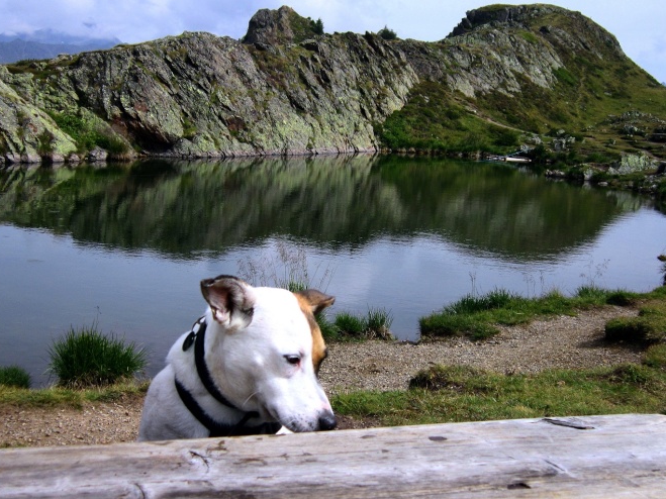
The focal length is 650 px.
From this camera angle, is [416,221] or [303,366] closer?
[303,366]

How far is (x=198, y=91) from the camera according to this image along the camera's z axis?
75.5 meters

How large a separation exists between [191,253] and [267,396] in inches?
834

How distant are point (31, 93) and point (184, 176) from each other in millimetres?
23876

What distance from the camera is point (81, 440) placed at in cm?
758

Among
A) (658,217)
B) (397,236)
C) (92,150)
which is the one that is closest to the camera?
(397,236)

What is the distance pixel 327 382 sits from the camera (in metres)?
11.0

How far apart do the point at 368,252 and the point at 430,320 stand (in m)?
10.4

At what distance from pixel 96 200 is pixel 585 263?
2440 cm

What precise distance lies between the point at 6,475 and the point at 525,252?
27.7 meters

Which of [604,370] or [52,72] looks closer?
[604,370]

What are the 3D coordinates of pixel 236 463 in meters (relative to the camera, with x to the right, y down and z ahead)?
(-0.28, 0.62, 1.89)

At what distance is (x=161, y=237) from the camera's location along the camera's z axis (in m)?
26.0

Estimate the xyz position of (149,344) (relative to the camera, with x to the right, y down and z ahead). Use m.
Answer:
(-3.86, 2.01, 13.47)

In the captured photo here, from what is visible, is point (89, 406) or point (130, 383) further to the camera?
point (130, 383)

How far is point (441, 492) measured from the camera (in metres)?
1.83

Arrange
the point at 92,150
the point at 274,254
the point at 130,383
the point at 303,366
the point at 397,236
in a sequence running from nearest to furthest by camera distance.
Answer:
the point at 303,366
the point at 130,383
the point at 274,254
the point at 397,236
the point at 92,150

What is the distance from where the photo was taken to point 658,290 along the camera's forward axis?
1880 centimetres

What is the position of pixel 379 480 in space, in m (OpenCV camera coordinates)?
(0.13, 0.66, 1.85)

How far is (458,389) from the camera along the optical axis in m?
9.47

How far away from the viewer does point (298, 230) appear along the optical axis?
2925 cm

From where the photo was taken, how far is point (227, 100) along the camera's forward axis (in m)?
77.3

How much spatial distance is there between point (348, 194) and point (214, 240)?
19660 millimetres
